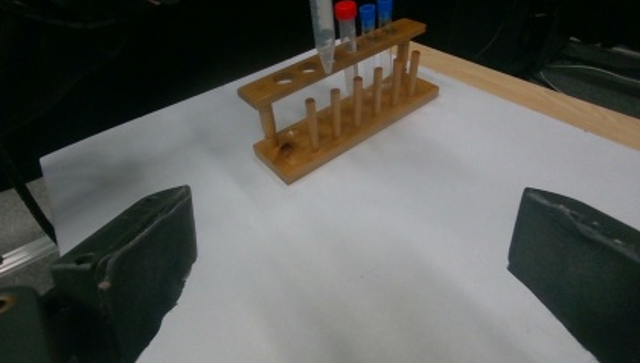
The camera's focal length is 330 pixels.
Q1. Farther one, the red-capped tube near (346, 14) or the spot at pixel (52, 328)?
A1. the red-capped tube near (346, 14)

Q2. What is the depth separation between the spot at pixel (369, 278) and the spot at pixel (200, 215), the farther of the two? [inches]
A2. roughly 2.4 inches

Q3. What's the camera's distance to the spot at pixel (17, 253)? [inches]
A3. roughly 44.6 inches

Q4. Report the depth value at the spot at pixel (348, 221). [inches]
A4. roughly 11.7 inches

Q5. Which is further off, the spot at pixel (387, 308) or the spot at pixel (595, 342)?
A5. the spot at pixel (387, 308)

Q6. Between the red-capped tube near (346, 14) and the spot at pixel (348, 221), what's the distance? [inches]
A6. roughly 7.8 inches

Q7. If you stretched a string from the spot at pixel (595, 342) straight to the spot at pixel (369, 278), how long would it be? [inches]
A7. roughly 7.7 inches

